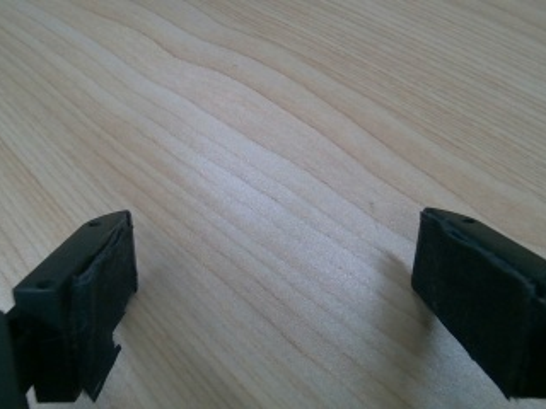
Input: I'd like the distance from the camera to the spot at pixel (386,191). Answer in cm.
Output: around 12.1 cm
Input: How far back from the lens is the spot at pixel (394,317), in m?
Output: around 0.102 m
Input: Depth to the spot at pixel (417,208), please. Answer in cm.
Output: around 11.9 cm
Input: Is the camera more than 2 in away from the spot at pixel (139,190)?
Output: yes
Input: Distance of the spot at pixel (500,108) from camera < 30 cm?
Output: yes
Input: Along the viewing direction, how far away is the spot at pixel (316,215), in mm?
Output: around 115 mm
